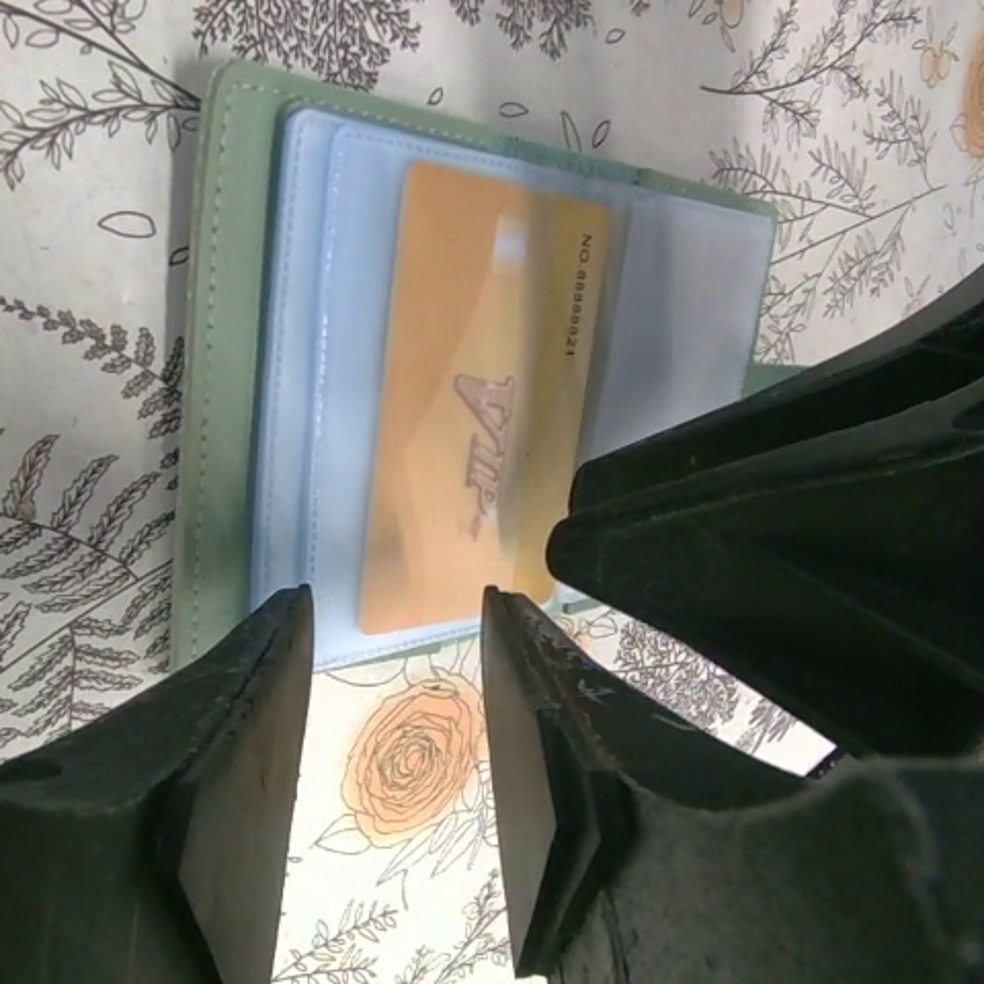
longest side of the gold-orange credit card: 8.6 cm
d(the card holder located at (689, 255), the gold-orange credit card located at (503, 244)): 6.0 cm
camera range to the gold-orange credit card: 16.6 cm
